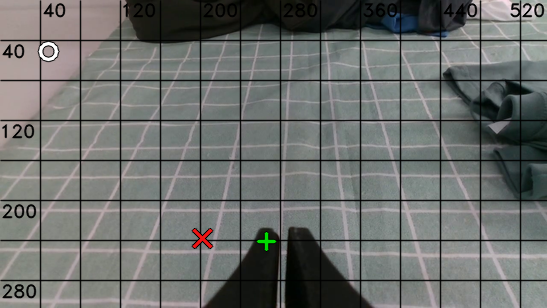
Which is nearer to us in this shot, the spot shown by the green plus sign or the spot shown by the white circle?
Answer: spot shown by the green plus sign
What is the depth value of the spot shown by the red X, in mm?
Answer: 285
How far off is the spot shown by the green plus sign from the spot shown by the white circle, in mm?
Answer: 638
